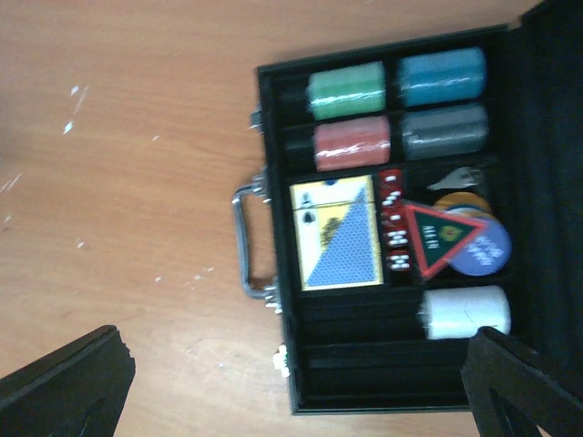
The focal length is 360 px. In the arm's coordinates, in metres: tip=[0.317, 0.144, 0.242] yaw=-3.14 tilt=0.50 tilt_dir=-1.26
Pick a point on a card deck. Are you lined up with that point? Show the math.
Card deck: pixel (336, 233)
Going straight down, the gripper lands at: (336, 264)
Error right in the image ≈ 0.000 m
Error up in the image ≈ 0.026 m
Image right, in the arm's axes = (cos(yaw), sin(yaw)) = (cos(-3.14), sin(-3.14)) = (-1.000, -0.002)
Image up, in the arm's axes = (-sin(yaw), cos(yaw)) = (0.002, -1.000)
Move = error right · image right + error up · image up = 0.000 · (-1.000, -0.002) + 0.026 · (0.002, -1.000) = (0.000, -0.026) m
Goal = tip + move = (0.317, 0.144) + (0.000, -0.026) = (0.317, 0.118) m
Length of the move = √(0.000² + (-0.026)²) = 0.026 m
Lined up (within 0.02 m)? 0.026 ≥ 0.02, so no
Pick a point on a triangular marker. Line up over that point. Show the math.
Triangular marker: pixel (437, 238)
Going straight down, the gripper lands at: (336, 264)
Error right in the image ≈ 0.080 m
Error up in the image ≈ 0.023 m
Image right, in the arm's axes = (cos(yaw), sin(yaw)) = (cos(-3.14), sin(-3.14)) = (-1.000, -0.002)
Image up, in the arm's axes = (-sin(yaw), cos(yaw)) = (0.002, -1.000)
Move = error right · image right + error up · image up = 0.080 · (-1.000, -0.002) + 0.023 · (0.002, -1.000) = (-0.080, -0.023) m
Goal = tip + move = (0.317, 0.144) + (-0.080, -0.023) = (0.237, 0.121) m
Length of the move = √((-0.080)² + (-0.023)²) = 0.083 m
Lined up already (within 0.02 m)? 0.083 ≥ 0.02, so no
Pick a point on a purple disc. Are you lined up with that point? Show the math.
Purple disc: pixel (491, 254)
Going straight down, the gripper lands at: (336, 264)
Error right in the image ≈ 0.121 m
Error up in the image ≈ 0.011 m
Image right, in the arm's axes = (cos(yaw), sin(yaw)) = (cos(-3.14), sin(-3.14)) = (-1.000, -0.002)
Image up, in the arm's axes = (-sin(yaw), cos(yaw)) = (0.002, -1.000)
Move = error right · image right + error up · image up = 0.121 · (-1.000, -0.002) + 0.011 · (0.002, -1.000) = (-0.121, -0.011) m
Goal = tip + move = (0.317, 0.144) + (-0.121, -0.011) = (0.196, 0.133) m
Length of the move = √((-0.121)² + (-0.011)²) = 0.121 m
Lined up (within 0.02 m)? 0.121 ≥ 0.02, so no
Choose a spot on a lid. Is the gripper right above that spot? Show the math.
Lid: pixel (547, 137)
Going straight down, the gripper lands at: (336, 264)
Error right in the image ≈ 0.154 m
Error up in the image ≈ 0.099 m
Image right, in the arm's axes = (cos(yaw), sin(yaw)) = (cos(-3.14), sin(-3.14)) = (-1.000, -0.002)
Image up, in the arm's axes = (-sin(yaw), cos(yaw)) = (0.002, -1.000)
Move = error right · image right + error up · image up = 0.154 · (-1.000, -0.002) + 0.099 · (0.002, -1.000) = (-0.154, -0.099) m
Goal = tip + move = (0.317, 0.144) + (-0.154, -0.099) = (0.163, 0.045) m
Length of the move = √((-0.154)² + (-0.099)²) = 0.183 m
Lined up (within 0.02 m)? 0.183 ≥ 0.02, so no
